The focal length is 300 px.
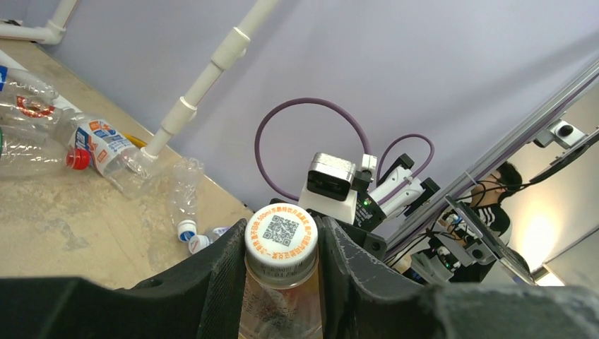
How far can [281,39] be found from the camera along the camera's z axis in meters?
0.680

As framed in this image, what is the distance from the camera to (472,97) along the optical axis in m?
0.696

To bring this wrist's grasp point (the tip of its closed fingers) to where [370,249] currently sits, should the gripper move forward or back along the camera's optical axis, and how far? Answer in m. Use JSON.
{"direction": "forward", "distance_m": 0.128}

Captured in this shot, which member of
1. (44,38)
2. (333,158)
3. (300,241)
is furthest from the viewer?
(44,38)

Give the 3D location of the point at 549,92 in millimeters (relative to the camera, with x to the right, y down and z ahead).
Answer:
(557, -181, 682)

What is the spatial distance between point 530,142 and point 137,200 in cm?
85.5

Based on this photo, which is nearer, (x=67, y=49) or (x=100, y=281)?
(x=100, y=281)

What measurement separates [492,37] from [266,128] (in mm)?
545

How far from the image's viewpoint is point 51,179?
440 millimetres

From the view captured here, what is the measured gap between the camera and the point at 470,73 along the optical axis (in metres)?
0.678

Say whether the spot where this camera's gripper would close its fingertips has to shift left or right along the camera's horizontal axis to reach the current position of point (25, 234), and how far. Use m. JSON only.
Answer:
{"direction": "left", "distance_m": 0.328}

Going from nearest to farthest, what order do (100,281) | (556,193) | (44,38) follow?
(100,281) → (44,38) → (556,193)

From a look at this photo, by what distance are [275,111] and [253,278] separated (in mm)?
626

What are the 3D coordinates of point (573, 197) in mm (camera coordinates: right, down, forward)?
(2231, 208, 2481)

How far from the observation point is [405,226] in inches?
31.76

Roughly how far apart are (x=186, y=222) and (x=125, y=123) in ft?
1.031

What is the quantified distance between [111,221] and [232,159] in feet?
1.183

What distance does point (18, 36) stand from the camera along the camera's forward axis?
0.608m

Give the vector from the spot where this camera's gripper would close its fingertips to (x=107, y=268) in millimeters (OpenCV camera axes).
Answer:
(-256, 105, 253)

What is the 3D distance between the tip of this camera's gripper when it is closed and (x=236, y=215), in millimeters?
582

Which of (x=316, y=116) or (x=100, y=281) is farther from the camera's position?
(x=316, y=116)

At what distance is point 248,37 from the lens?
0.487 metres

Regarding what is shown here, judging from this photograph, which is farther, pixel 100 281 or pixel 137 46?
pixel 137 46

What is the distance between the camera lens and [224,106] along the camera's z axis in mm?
740

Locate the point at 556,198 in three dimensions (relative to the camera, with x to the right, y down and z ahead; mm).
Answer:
(2103, 221, 2495)

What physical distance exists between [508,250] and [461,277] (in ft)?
2.662

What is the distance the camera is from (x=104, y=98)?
68.5cm
